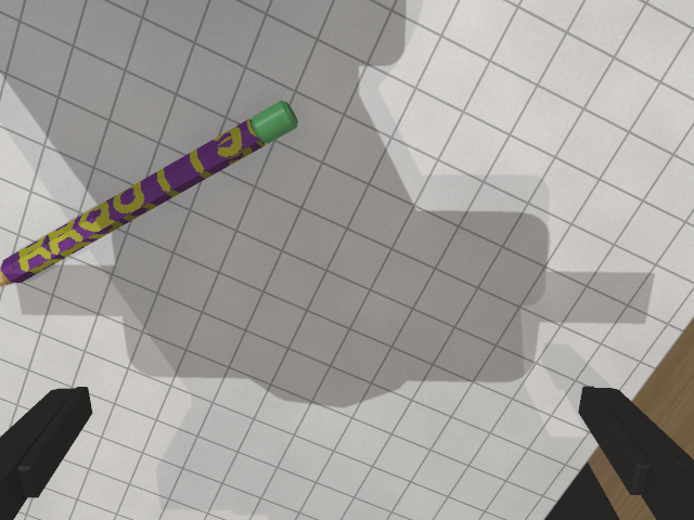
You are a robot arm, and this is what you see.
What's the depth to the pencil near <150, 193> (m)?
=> 0.160 m from the camera.
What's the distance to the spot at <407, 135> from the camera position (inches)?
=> Maybe 6.3 in.
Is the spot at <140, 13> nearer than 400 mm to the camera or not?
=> yes
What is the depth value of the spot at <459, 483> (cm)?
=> Looks like 20.0 cm.
